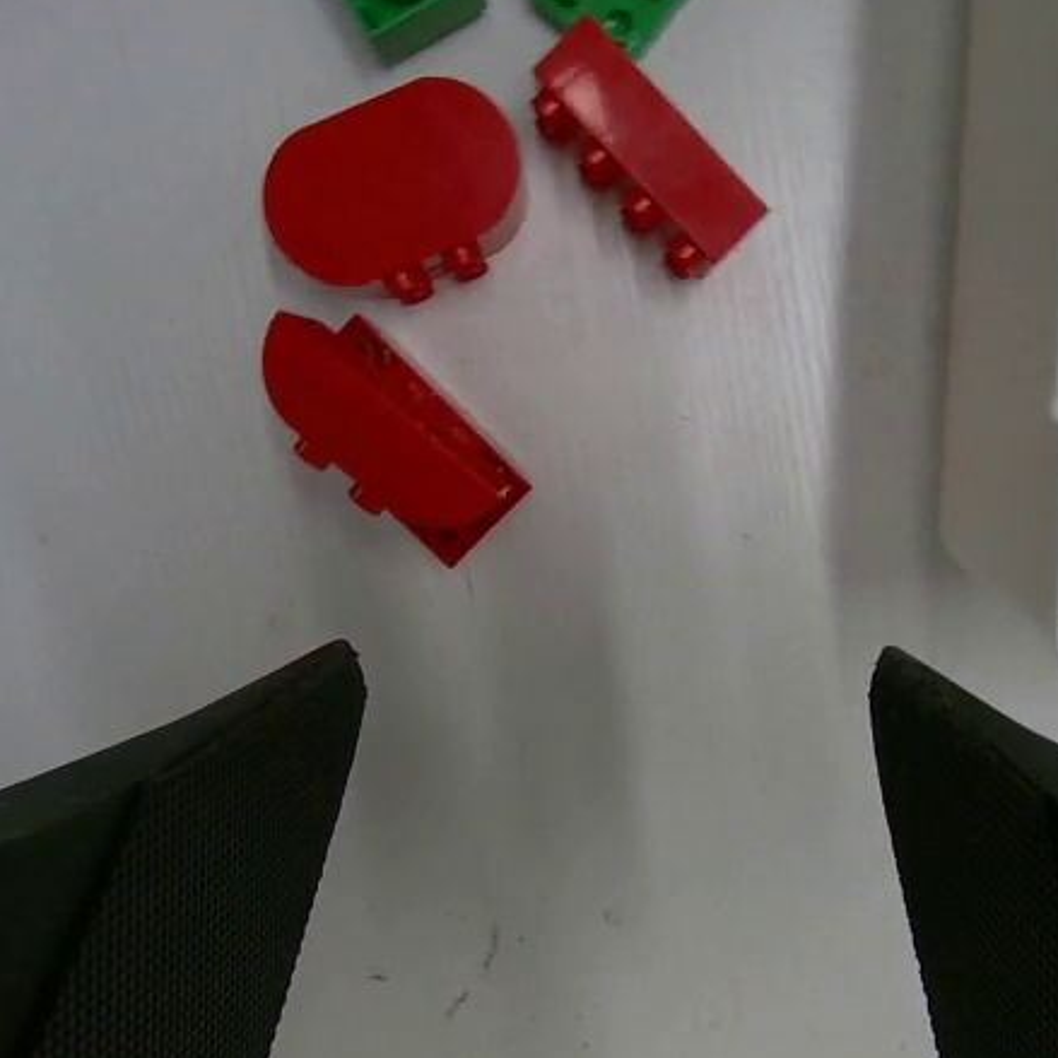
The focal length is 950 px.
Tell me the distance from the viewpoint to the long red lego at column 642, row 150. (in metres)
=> Roughly 0.227 metres.
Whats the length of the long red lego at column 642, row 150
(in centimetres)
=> I'd guess 6.3 centimetres.
